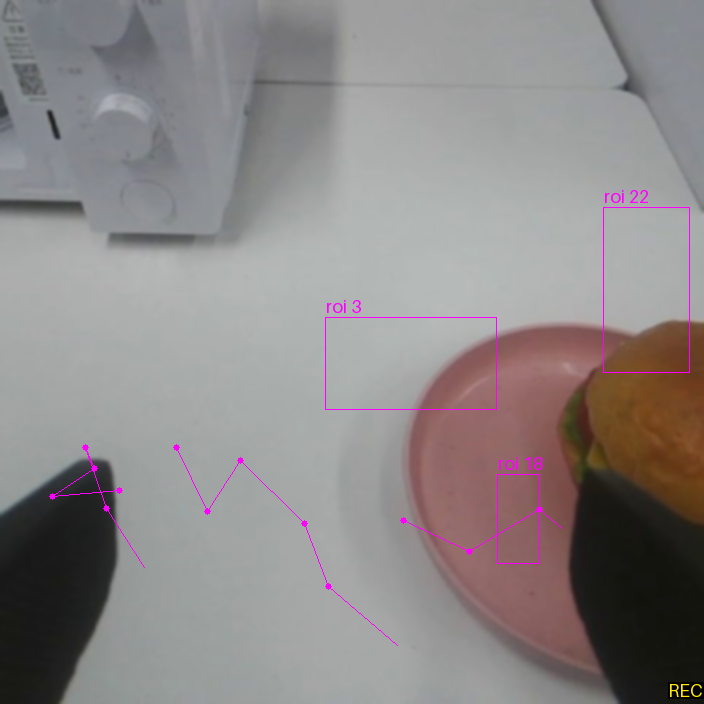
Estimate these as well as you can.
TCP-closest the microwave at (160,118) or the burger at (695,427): the burger
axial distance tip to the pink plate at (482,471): 24.0 centimetres
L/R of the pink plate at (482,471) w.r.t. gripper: right
